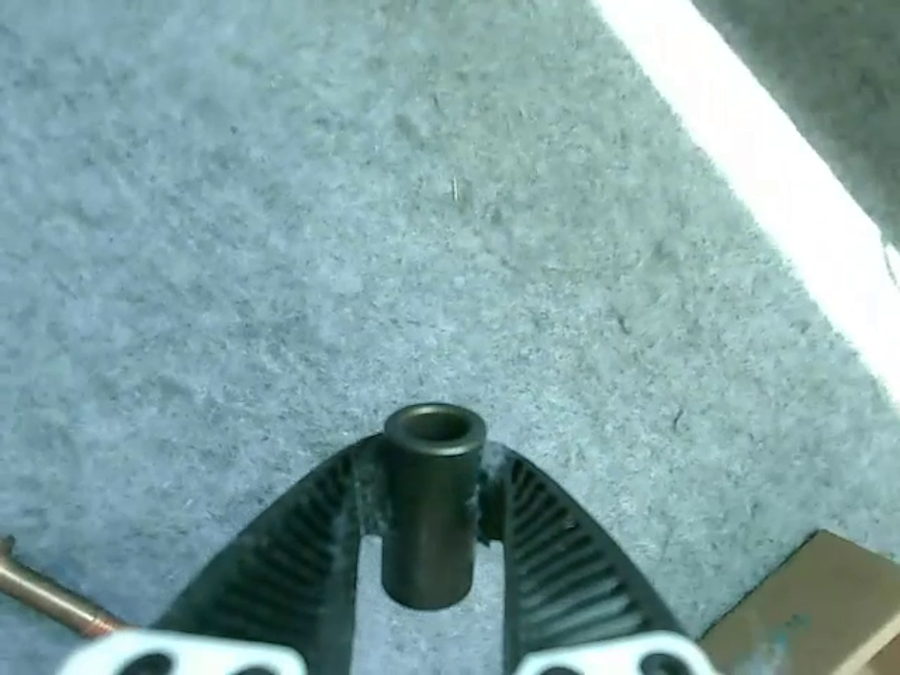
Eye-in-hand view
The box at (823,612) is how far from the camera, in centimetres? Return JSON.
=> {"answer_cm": 21.2}
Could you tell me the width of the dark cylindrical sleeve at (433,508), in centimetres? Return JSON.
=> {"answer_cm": 1.8}
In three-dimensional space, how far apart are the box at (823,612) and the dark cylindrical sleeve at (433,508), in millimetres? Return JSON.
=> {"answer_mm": 170}
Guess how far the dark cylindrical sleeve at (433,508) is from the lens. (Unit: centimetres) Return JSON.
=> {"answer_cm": 11.4}
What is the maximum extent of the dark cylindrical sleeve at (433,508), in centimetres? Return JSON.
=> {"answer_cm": 3.9}
